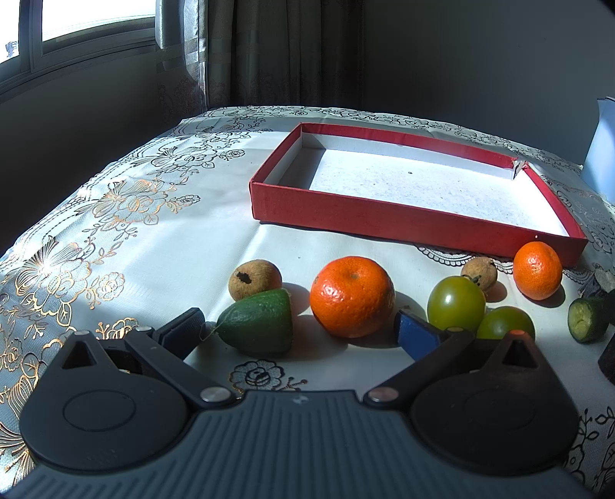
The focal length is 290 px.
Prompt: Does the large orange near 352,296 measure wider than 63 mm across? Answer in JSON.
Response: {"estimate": false}

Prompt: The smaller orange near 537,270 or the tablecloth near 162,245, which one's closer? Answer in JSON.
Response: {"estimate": "smaller orange"}

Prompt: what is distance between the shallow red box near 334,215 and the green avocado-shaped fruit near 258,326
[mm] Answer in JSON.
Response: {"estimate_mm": 110}

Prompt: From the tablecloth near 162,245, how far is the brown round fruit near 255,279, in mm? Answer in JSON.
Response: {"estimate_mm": 102}

